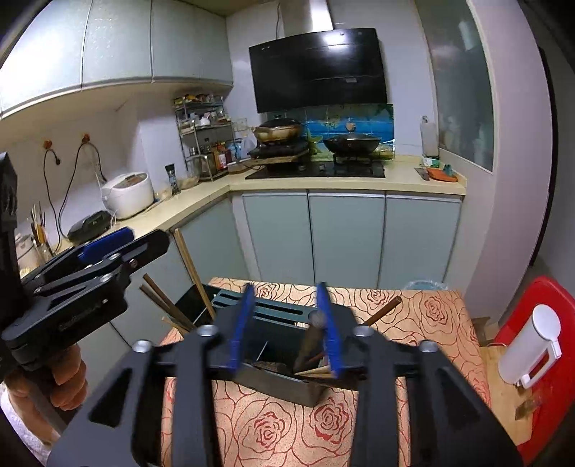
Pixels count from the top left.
- Can you tell how far the surface at (219,88) is from the camera?
- It's 130.6 centimetres away.
- What's the spatial distance between the surface at (235,128) and the surface at (367,287)?
- 145.2 centimetres or so.
- What's the distance from my viewpoint to the surface at (418,134)?
- Close to 112.7 centimetres.
- Checking: how far is the surface at (235,128) from my camera right now?
- It's roughly 153.8 centimetres from the lens.
- Which one is deeper in the image, the surface at (147,289) or the surface at (327,407)?
- The more distant is the surface at (327,407).
- Please determine how far apart the surface at (219,88) and the surface at (449,129) are.
- The distance is about 152.6 centimetres.
- In this picture, how far from the camera is the surface at (367,287)?
- I'd say 116.2 centimetres.
